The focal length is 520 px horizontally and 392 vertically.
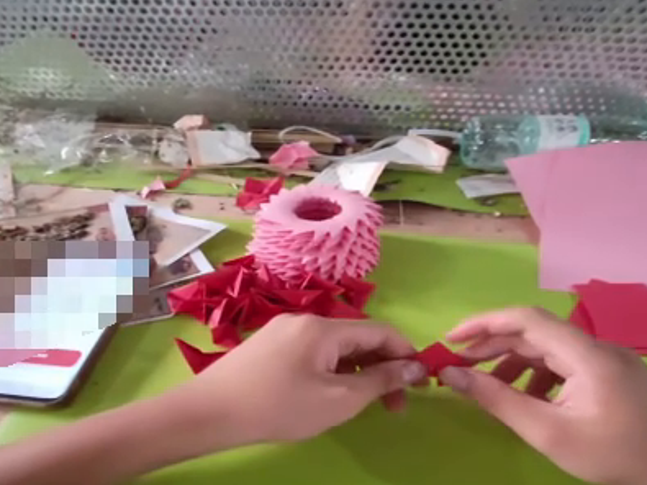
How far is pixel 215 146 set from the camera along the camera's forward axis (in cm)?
55.2

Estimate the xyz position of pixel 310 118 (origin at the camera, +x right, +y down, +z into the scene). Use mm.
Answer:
(-17, -179, 641)

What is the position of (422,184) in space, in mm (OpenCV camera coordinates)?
(92, -68, 518)

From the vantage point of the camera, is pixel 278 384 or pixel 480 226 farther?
pixel 480 226

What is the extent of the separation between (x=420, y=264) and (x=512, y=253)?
0.257 ft

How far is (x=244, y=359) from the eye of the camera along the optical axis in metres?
0.234

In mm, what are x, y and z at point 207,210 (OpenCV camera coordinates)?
(-108, -37, 496)

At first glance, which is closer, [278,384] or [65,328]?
[278,384]

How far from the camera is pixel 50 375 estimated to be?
290 millimetres

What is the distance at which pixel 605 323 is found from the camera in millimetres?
350

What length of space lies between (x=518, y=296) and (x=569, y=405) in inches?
6.63

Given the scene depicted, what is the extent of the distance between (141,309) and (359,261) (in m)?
0.163

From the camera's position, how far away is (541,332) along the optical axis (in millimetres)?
242

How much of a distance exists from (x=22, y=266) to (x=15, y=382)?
0.157 metres

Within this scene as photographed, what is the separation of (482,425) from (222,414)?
14.1cm

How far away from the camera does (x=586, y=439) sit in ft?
0.694

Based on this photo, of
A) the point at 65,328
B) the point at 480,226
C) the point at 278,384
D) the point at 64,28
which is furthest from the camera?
the point at 64,28

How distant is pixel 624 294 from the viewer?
15.00 inches

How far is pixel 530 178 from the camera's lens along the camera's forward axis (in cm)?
50.4

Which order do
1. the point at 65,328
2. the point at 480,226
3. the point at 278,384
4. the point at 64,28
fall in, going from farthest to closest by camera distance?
the point at 64,28 > the point at 480,226 > the point at 65,328 > the point at 278,384

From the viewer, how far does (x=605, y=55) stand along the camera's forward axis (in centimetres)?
81.5

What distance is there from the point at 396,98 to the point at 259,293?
473 mm
